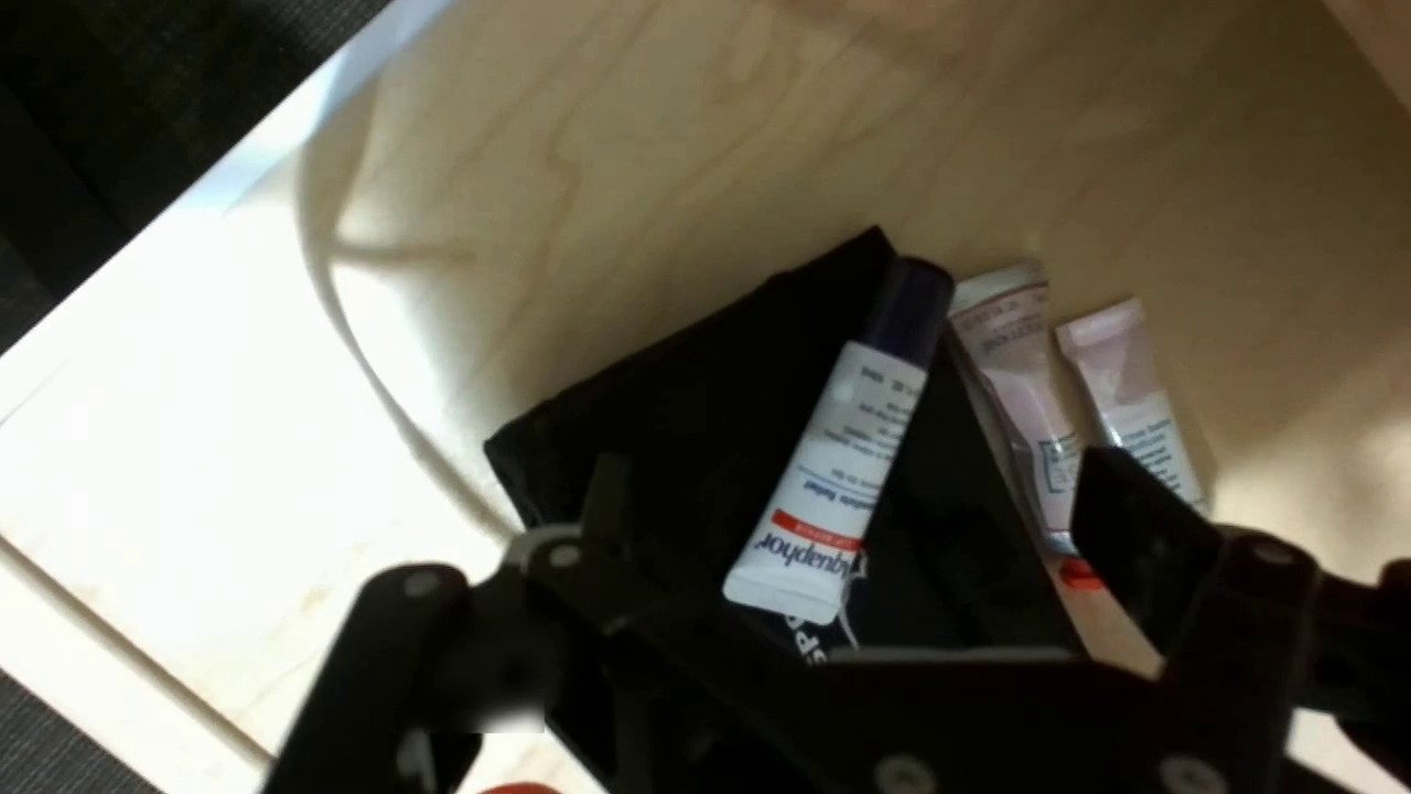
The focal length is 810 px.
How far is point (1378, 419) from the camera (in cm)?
21.3
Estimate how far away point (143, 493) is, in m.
0.175
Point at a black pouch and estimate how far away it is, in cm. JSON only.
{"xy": [706, 364], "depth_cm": 18.1}
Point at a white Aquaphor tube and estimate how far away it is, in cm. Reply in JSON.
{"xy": [832, 475], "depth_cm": 17.4}
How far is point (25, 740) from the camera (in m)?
0.822
